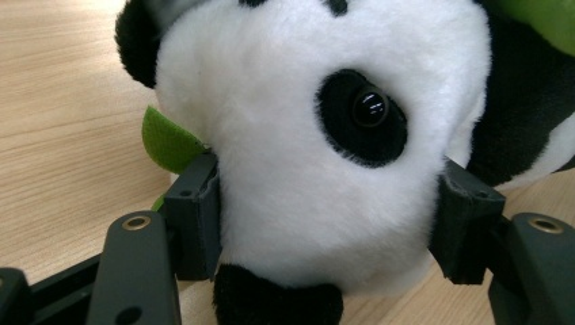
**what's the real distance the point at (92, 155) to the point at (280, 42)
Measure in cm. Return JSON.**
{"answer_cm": 11.5}

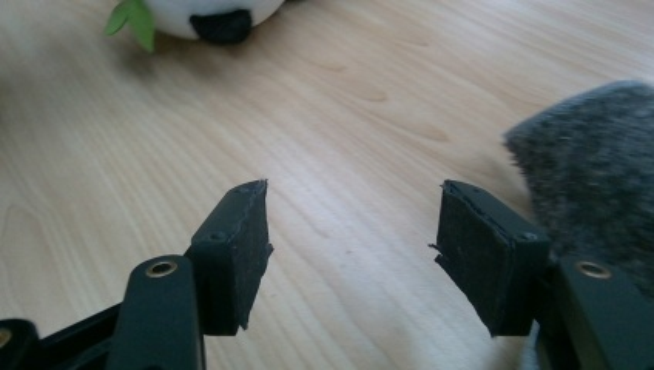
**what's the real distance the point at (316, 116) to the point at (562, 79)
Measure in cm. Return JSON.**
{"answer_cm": 16.5}

